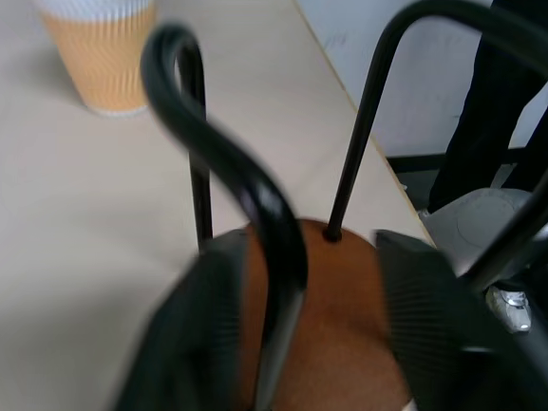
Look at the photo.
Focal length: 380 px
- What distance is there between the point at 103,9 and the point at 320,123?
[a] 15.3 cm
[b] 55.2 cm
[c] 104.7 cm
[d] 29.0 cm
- a
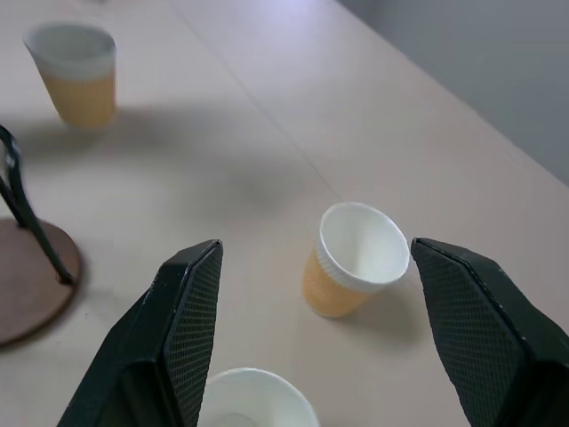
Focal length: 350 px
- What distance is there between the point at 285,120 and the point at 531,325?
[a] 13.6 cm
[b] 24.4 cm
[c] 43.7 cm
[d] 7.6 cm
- c
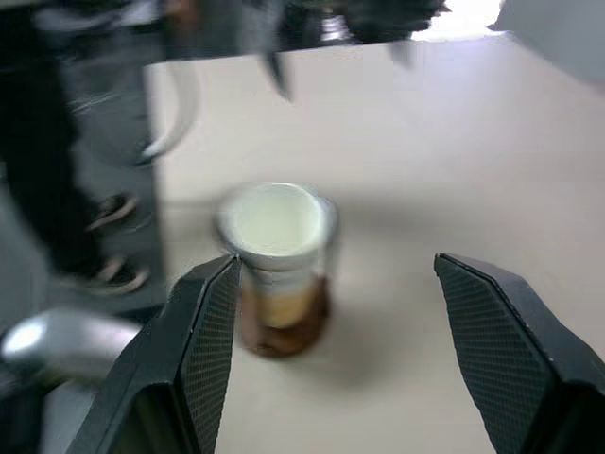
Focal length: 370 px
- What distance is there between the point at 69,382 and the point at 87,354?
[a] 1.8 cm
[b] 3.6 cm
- b
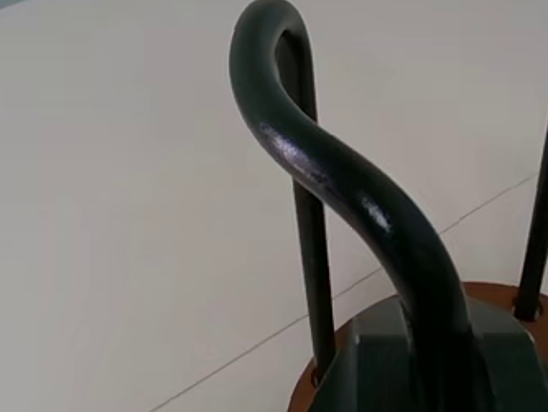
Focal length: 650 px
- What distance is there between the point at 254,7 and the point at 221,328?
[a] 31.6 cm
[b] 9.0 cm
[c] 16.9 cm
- c
